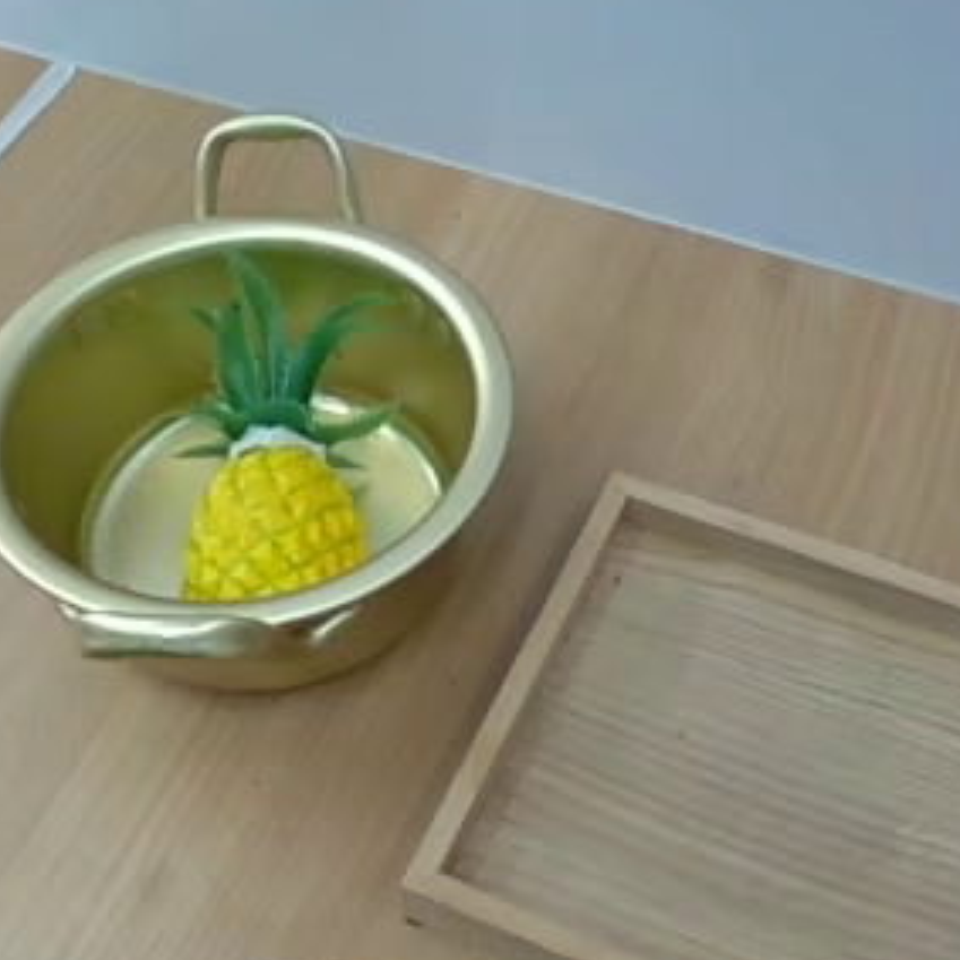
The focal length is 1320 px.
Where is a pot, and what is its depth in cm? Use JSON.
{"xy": [79, 486], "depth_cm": 44.6}
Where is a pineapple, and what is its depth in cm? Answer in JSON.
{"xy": [276, 530], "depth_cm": 38.4}
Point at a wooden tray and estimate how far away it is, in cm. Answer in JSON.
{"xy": [751, 802], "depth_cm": 38.9}
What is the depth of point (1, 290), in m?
0.524
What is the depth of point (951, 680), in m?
0.407
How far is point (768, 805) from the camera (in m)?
0.388
